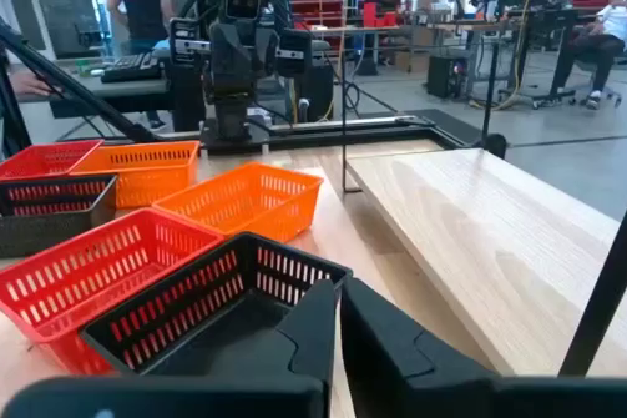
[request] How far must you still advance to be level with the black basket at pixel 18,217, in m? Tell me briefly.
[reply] Around 0.302 meters to go.
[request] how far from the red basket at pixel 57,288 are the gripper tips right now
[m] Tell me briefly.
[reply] Around 0.329 meters to the red basket at pixel 57,288.
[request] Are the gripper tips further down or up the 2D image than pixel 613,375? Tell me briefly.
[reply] The gripper tips are further up in the 2D image.
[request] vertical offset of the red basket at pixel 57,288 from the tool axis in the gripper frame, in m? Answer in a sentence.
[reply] The gripper's vertical error to the red basket at pixel 57,288, expressed in its own frame, is 0.117 meters down.
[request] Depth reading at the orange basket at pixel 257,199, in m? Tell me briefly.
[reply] Looks like 0.550 meters.
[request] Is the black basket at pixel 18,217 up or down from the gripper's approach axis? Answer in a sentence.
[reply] For pointing at the black basket at pixel 18,217, the required vertical shift in the gripper's frame is down.
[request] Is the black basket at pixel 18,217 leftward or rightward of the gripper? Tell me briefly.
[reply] My answer: left.
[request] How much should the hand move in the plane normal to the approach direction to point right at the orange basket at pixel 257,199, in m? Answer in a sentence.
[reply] The in-plane displacement from the gripper axis to the orange basket at pixel 257,199 amounts to 0.068 meters left and 0.100 meters down.
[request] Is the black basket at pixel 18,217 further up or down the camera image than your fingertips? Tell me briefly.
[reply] In the camera image, the black basket at pixel 18,217 appears further up.
